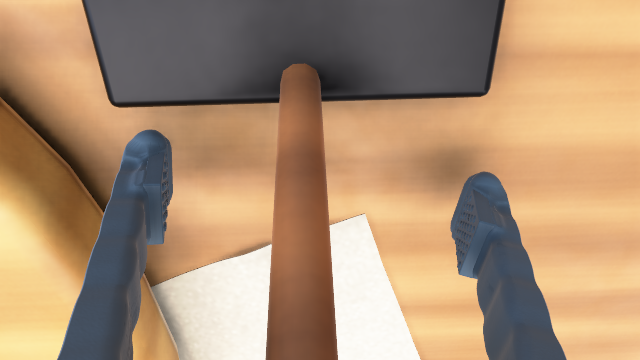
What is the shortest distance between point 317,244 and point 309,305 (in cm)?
1.7

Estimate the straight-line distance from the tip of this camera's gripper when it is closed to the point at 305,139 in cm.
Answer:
5.3

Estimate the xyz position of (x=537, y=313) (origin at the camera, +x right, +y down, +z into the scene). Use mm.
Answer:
(58, 35, 106)

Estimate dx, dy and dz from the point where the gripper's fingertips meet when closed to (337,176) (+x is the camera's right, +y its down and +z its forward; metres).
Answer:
(0.009, -0.003, 0.021)

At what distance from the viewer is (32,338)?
0.587 feet

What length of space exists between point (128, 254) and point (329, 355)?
0.191ft

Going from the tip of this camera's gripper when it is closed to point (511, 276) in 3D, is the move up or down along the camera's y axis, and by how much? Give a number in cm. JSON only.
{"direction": "down", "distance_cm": 2.8}

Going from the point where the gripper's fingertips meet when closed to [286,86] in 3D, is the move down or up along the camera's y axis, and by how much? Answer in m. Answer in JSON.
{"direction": "up", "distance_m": 0.036}

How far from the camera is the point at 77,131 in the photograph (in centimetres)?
18.3

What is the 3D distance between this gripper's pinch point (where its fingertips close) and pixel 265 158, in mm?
32

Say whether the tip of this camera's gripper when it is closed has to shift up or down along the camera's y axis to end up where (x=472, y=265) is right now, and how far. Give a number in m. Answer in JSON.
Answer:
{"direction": "down", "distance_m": 0.031}

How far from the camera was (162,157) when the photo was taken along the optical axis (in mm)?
150

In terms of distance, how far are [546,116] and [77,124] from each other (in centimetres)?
21.7

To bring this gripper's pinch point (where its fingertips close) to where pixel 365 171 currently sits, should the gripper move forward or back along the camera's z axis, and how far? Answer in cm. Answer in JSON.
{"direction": "forward", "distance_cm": 2.0}

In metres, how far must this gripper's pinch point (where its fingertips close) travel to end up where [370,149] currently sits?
0.033

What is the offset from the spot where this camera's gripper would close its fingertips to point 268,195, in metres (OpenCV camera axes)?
(-0.026, 0.007, 0.025)

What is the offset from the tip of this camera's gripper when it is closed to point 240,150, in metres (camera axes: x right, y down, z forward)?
(-0.037, -0.015, 0.013)

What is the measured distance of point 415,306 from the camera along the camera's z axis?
24.0 centimetres

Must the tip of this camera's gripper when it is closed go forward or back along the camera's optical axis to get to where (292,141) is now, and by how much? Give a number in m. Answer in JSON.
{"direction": "back", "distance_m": 0.052}

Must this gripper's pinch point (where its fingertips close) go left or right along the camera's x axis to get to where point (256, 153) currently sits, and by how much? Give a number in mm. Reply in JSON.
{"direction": "left", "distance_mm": 30}
